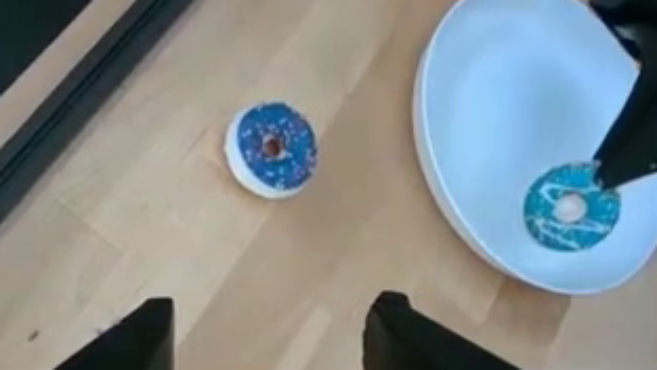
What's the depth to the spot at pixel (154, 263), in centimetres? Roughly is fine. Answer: ~32 centimetres
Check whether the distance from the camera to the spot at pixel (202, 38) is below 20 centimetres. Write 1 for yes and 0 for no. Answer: 0
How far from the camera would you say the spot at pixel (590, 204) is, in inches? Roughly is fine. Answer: ~15 inches
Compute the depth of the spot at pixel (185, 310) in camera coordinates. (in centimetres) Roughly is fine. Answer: ~32 centimetres
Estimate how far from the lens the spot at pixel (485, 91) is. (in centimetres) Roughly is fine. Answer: ~44 centimetres
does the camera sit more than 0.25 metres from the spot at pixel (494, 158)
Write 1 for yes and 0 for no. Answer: 1
